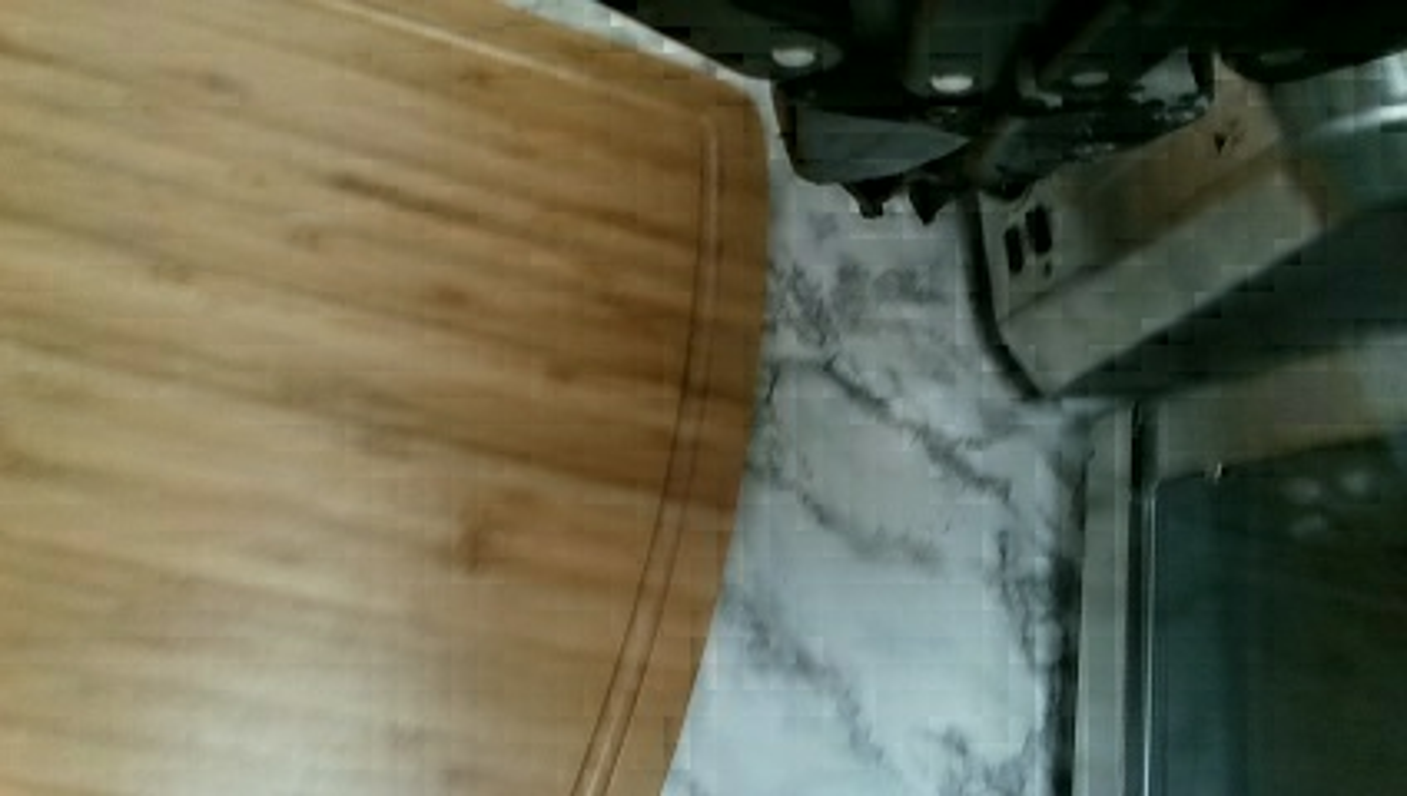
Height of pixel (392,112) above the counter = 2 cm
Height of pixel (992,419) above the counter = 0 cm
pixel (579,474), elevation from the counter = 2 cm
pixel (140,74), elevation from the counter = 2 cm
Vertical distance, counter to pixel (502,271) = 2 cm
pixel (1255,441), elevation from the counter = 10 cm
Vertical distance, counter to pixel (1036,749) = 0 cm
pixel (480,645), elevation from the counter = 2 cm
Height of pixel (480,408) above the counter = 2 cm
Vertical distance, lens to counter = 34 cm
